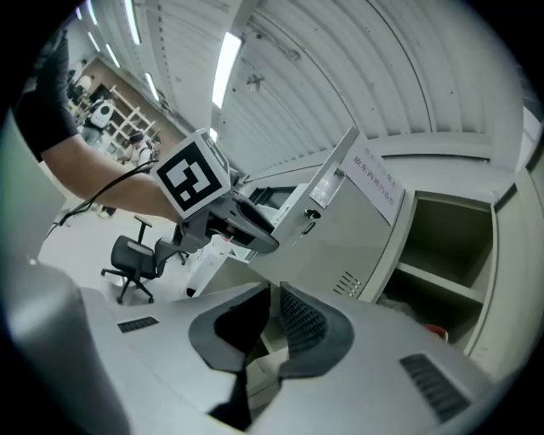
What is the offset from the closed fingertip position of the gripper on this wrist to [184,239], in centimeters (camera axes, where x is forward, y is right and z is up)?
(3.2, -10.2, 2.8)

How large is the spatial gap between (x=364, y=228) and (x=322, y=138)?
1.74 meters

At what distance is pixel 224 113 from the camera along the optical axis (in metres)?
2.19

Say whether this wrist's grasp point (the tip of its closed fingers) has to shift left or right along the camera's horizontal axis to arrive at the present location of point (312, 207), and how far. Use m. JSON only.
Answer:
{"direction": "right", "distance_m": 0.079}

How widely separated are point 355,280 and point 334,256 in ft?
0.34

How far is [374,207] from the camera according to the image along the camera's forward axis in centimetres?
26.1

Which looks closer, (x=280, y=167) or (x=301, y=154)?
(x=301, y=154)

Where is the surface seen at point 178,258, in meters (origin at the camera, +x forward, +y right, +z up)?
(2.167, -1.872, -0.793)

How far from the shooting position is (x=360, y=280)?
0.26 metres

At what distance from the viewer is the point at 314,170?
1779 mm

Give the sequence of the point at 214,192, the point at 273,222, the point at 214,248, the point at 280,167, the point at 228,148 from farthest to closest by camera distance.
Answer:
the point at 228,148, the point at 280,167, the point at 214,248, the point at 273,222, the point at 214,192

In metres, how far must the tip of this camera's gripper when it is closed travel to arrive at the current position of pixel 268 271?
0.12

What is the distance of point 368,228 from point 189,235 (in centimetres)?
34.0

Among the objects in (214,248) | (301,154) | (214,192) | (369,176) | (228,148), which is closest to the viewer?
(214,192)

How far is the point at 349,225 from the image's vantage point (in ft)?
0.80

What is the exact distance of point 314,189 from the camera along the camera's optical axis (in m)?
0.23

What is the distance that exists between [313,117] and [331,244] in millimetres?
1732

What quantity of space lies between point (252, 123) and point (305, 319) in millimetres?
2768

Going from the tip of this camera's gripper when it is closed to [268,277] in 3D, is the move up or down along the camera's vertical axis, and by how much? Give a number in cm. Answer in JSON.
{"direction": "down", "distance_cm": 5.4}

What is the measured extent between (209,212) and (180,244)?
0.06 metres

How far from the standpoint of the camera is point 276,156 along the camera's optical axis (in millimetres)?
2621

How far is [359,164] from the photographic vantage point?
25.2cm

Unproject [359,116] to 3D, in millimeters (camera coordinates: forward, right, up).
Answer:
(947, 862, 1026)

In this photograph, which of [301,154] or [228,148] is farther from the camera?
[228,148]

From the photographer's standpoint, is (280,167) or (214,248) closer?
(214,248)

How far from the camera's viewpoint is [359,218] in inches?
9.83

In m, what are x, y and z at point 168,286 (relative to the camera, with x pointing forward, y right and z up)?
(1.464, -1.546, -1.007)
